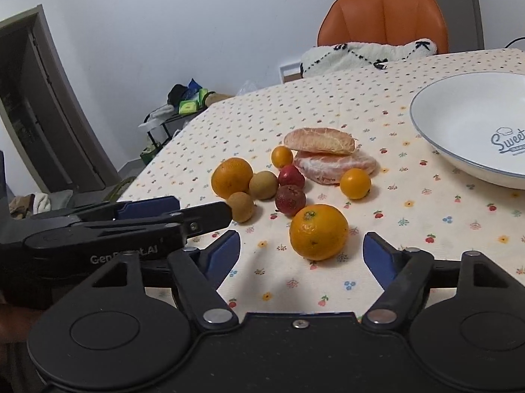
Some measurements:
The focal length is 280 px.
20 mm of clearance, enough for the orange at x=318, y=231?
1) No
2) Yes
1
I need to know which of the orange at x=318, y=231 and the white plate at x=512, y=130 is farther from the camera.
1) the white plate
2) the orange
1
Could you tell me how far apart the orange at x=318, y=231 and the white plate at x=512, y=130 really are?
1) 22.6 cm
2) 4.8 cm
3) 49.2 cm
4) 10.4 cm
1
